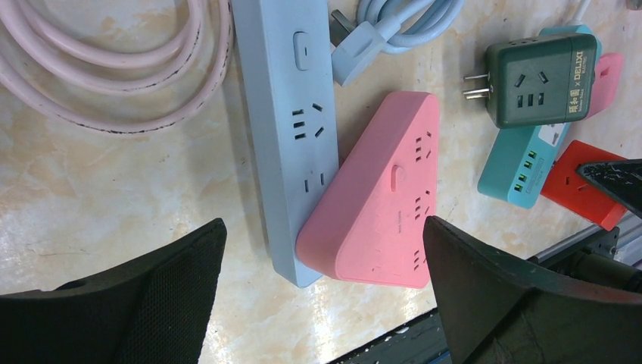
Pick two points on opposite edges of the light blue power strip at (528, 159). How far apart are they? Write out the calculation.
True size: about 5.6 cm
Endpoints: (494, 145), (550, 168)
Size in the image = sqrt((550 - 494)^2 + (168 - 145)^2) = 61 px
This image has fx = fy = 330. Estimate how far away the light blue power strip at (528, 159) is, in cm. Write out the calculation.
Depth = focal length * true size / size in the image = 330 * 5.6 / 61 = 30.3 cm
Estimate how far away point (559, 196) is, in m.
0.321
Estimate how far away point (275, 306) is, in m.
0.239
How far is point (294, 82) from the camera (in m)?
0.165
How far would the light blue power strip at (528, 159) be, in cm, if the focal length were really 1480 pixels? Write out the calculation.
Depth = focal length * true size / size in the image = 1480 * 5.6 / 61 = 135.9 cm
